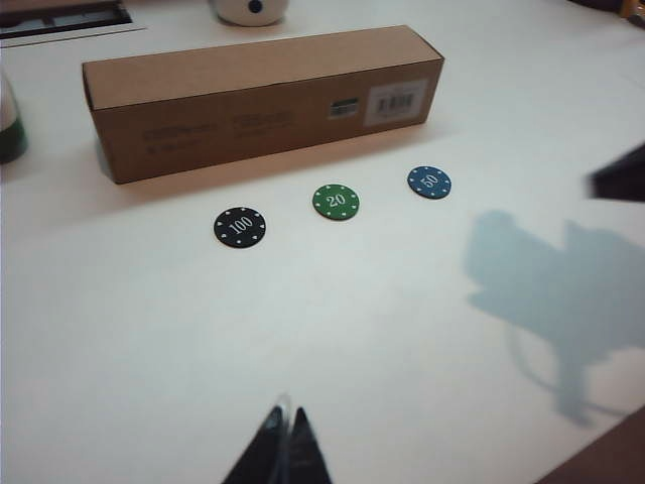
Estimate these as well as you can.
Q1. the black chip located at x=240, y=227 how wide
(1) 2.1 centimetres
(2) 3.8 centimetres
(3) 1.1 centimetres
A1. (2) 3.8 centimetres

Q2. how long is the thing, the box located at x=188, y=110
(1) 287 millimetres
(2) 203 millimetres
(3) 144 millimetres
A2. (1) 287 millimetres

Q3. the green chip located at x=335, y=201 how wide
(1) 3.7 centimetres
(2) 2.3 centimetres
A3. (1) 3.7 centimetres

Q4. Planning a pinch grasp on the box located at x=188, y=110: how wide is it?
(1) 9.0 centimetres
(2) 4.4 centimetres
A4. (1) 9.0 centimetres

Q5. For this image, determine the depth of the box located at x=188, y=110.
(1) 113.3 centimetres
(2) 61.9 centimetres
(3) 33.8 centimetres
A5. (3) 33.8 centimetres

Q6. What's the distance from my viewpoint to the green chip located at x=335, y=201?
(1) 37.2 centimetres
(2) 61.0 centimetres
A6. (1) 37.2 centimetres

